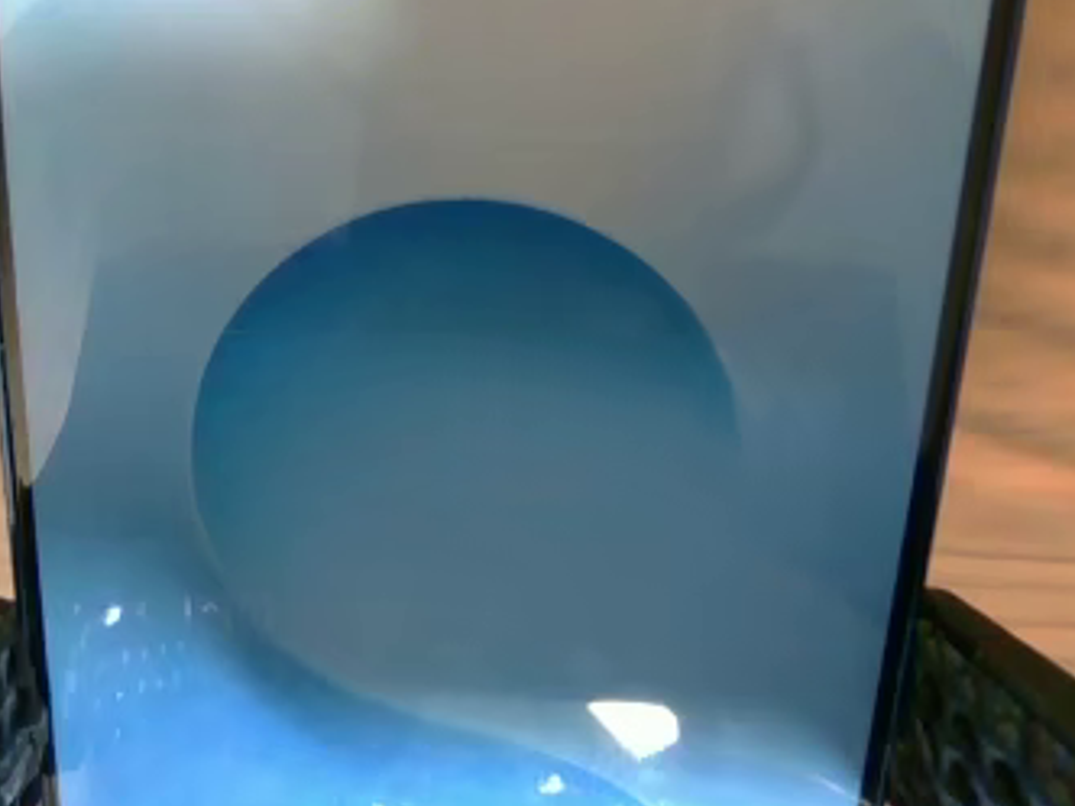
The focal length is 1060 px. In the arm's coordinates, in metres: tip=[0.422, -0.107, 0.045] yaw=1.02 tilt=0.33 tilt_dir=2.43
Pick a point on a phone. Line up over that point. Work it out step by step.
Phone: at (490, 92)
Going straight down, the gripper lands at: (428, 664)
Offset right in the picture ≈ 0.003 m
Offset up in the picture ≈ 0.050 m
Picture right, in the arm's axes = (cos(yaw), sin(yaw)) = (cos(1.02), sin(1.02)) = (0.523, 0.852)
Picture up, in the arm's axes = (-sin(yaw), cos(yaw)) = (-0.852, 0.523)
Move = offset right × picture right + offset up × picture up = 0.003 × (0.523, 0.852) + 0.050 × (-0.852, 0.523) = (-0.041, 0.029) m
Goal = tip + move = (0.422, -0.107) + (-0.041, 0.029) = (0.381, -0.078) m
Length of the move = √((-0.041)² + 0.029²) = 0.050 m
Lined up to begin with (within 0.02 m)? 0.050 ≥ 0.02, so no
